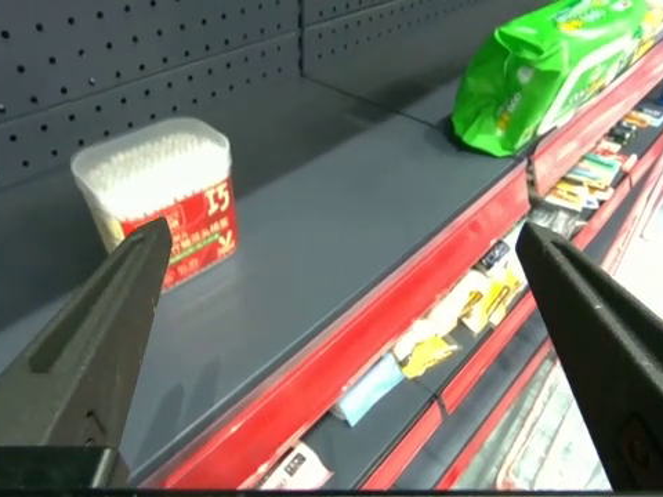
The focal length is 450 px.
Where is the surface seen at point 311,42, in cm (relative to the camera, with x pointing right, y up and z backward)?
(-2.7, 27.5, -60.9)

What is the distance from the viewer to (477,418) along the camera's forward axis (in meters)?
1.109

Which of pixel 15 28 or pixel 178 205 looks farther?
pixel 15 28

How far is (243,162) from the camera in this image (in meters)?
0.434

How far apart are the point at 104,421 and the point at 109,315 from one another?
21mm

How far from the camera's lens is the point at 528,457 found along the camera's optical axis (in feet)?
3.750

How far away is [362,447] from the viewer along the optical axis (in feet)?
2.191

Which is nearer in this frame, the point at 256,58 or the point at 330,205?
the point at 330,205

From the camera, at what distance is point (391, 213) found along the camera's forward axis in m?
0.372

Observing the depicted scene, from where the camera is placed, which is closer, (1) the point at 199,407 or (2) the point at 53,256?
(1) the point at 199,407

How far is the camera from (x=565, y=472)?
1.131 meters

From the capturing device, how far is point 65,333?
0.088 m

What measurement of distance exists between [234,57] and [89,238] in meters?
0.294

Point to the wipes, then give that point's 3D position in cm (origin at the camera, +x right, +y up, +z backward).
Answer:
(549,62), at (17.3, 14.8, -37.1)

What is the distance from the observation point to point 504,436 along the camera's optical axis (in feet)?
3.830

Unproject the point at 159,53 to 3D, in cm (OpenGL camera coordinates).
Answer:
(-17.7, 20.2, -46.4)

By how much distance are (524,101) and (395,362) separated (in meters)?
0.453

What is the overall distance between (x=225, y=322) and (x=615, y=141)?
135.8 centimetres
